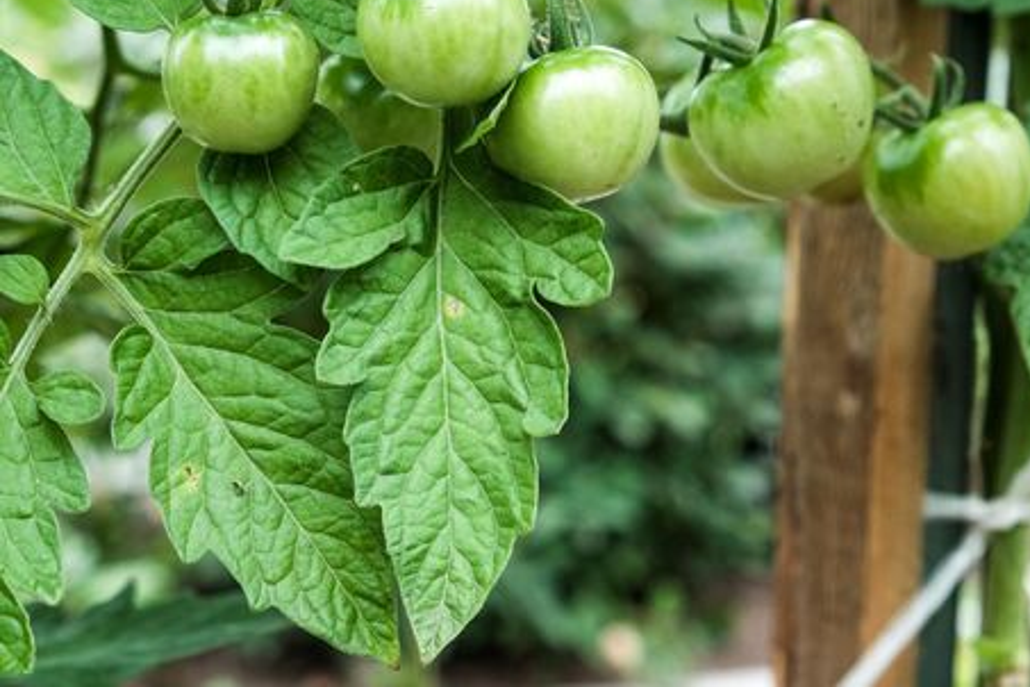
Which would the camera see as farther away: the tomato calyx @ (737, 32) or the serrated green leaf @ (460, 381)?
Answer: The tomato calyx
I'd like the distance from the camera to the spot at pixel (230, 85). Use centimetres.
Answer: 53.4 cm
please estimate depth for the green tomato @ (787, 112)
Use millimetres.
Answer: 611 mm
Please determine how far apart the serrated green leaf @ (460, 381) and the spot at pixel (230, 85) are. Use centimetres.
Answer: 9.0 cm
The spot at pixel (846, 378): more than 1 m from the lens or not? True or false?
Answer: False
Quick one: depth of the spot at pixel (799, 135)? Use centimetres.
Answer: 61.4 cm
